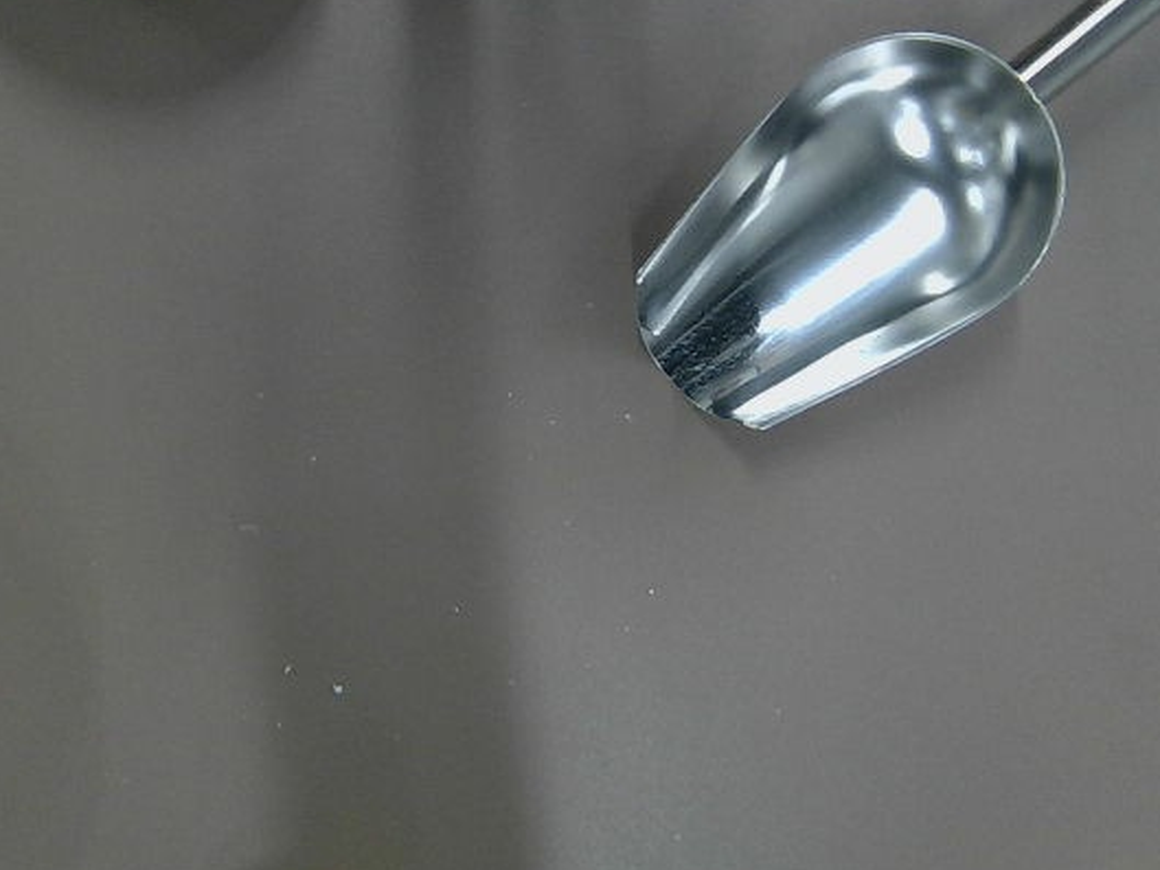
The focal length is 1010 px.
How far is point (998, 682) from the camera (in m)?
0.356
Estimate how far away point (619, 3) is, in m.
0.370
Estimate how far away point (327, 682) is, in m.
0.363
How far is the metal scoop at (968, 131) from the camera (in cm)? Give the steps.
True span ≈ 8.1 cm
Edges: (884, 38), (1055, 229)
Apparent span = √((1055 - 884)² + (229 - 38)²) = 256 px
Distance = focal length × true span / apparent span = 1010 × 8.1 / 256 = 32.0 cm
